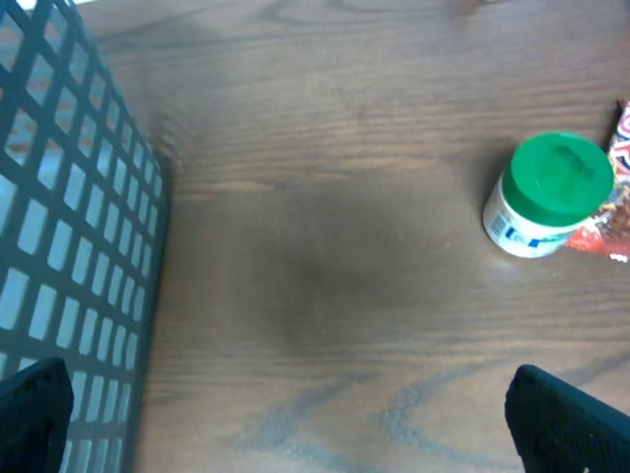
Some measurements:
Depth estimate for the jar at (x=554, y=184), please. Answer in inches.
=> 11.3 inches
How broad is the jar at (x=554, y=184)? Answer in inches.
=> 2.4 inches
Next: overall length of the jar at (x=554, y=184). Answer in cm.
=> 9.8 centimeters
